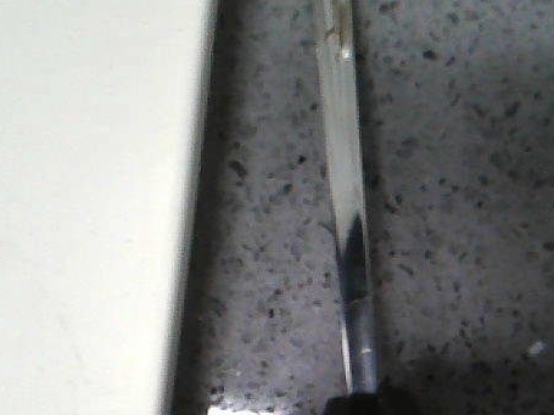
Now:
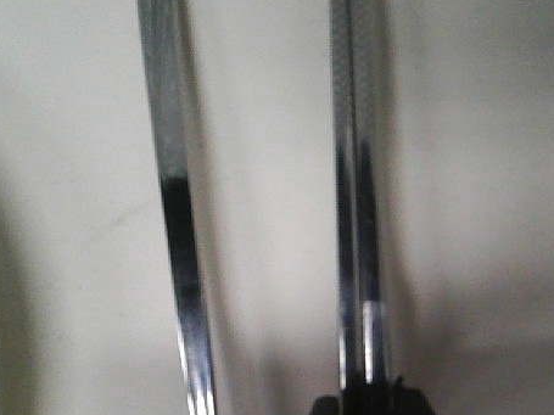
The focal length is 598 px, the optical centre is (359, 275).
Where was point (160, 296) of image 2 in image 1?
out of view
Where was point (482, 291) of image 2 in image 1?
out of view
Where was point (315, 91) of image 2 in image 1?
out of view
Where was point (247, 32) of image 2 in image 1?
out of view
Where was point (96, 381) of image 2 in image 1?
out of view
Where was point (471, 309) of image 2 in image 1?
out of view
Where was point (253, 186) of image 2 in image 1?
out of view
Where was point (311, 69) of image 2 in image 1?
out of view
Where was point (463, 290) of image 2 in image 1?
out of view
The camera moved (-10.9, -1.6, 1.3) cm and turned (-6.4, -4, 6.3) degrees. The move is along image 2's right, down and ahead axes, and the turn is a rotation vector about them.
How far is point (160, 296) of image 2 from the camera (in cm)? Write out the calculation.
Match in image 1: out of view, so can't triangulate
Estimated depth ≈ 14.0 cm
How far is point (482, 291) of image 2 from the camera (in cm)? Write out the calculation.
Match in image 1: out of view, so can't triangulate
Estimated depth ≈ 13.0 cm
